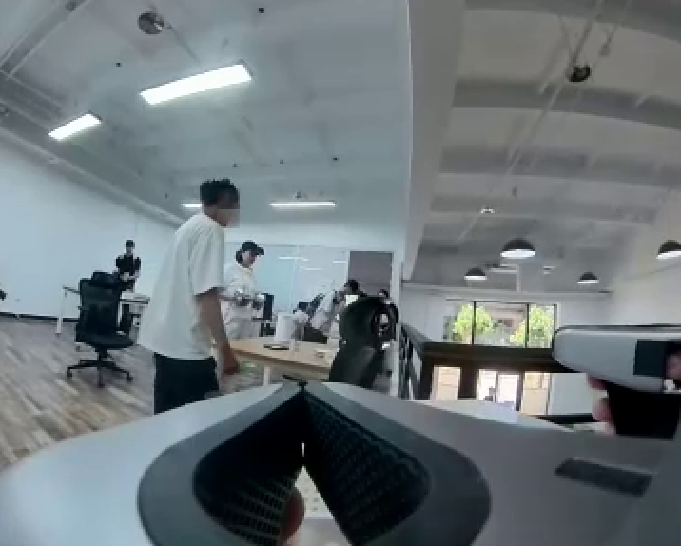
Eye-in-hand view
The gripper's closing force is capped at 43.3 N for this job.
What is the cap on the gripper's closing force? 43.3 N
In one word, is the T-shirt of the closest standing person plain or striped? Plain
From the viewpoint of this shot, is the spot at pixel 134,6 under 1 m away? no
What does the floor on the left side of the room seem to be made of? Wood planks
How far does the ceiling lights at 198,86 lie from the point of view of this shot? About 1.99 m from the camera.
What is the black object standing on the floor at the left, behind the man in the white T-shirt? An office chair
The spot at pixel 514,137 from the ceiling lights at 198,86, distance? roughly 4.13 m
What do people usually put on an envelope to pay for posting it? A postage stamp
